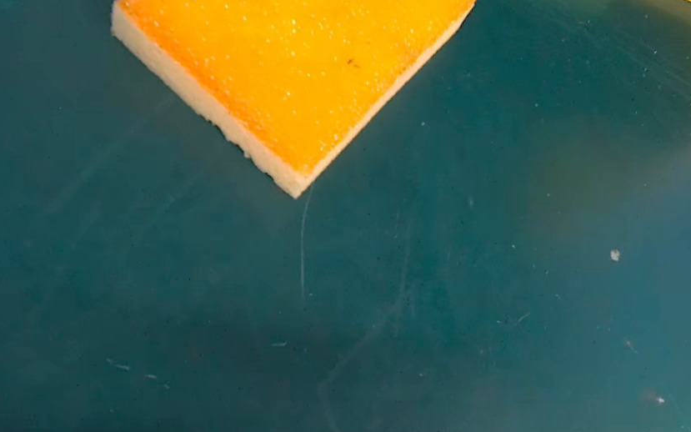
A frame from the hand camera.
Please tell me the depth of pixel (212, 95) as seen from the camera.
178 mm
How far away does pixel (272, 257) sit from the point where this was shot?
179 mm
What depth would a depth sensor at the camera report for pixel (223, 138)?
189 mm
How far back from the lens is pixel (325, 269)?
183 mm
Pixel (337, 229) and pixel (592, 108): which of them is farther from the lens?
pixel (592, 108)
